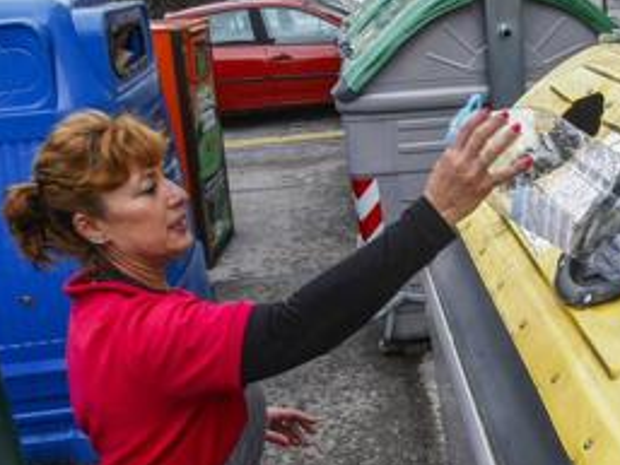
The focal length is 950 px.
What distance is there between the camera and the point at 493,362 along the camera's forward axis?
212 cm

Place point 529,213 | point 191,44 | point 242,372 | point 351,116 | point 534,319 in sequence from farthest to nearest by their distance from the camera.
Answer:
point 191,44 → point 351,116 → point 529,213 → point 534,319 → point 242,372

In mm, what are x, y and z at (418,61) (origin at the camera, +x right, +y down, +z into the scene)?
(514, -809, 4422)

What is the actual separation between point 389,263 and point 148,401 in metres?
0.48

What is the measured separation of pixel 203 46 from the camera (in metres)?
6.79

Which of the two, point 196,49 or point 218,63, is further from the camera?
point 218,63

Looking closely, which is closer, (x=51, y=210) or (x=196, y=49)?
(x=51, y=210)

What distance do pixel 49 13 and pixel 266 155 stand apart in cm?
622

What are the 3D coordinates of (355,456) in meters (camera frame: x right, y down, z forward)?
(0.20, 0.93, 3.96)

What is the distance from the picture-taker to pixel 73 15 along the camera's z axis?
157 inches

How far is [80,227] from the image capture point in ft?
5.73

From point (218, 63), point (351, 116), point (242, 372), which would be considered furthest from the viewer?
point (218, 63)

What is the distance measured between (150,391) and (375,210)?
3.00 m

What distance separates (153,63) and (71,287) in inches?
130

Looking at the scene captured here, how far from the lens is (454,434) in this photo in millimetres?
2794

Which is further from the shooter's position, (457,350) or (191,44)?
(191,44)

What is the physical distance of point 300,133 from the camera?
11.1 meters

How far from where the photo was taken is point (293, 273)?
20.8 ft

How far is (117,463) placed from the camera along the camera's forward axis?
70.0 inches

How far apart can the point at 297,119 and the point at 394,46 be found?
7601 millimetres

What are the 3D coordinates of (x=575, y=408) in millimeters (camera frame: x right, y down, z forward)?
(468, 311, 1631)

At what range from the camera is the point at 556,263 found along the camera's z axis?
2.13 m

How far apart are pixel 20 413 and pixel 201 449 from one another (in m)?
2.62
